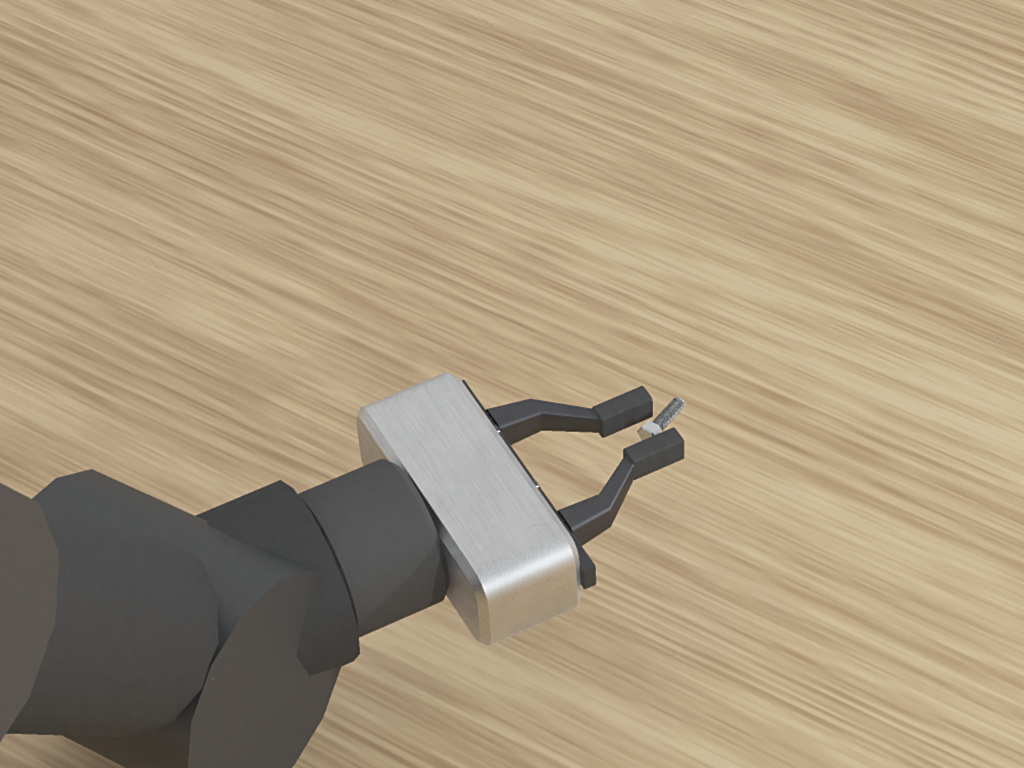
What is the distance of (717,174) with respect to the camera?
1.702 metres

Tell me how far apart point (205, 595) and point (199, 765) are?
0.071 m

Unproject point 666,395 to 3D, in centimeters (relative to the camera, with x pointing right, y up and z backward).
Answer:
(7.2, -0.5, -156.2)

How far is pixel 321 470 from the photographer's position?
152.1 centimetres

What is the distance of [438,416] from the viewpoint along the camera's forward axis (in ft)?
4.499

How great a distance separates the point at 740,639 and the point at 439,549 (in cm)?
16.6

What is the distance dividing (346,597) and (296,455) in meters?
0.226

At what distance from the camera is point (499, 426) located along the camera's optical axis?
138.5cm

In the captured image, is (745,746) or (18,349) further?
(18,349)

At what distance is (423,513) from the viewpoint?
1.330 metres

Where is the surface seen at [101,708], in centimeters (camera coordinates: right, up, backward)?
(-14.1, -11.2, -115.5)

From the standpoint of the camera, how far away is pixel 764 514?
1495 millimetres

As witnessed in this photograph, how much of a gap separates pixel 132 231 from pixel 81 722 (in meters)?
0.547

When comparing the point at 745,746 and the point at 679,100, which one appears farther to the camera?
the point at 679,100

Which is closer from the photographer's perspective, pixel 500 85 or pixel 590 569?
pixel 590 569

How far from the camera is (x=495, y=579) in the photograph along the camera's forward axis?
1316mm

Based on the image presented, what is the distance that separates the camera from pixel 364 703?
55.18 inches
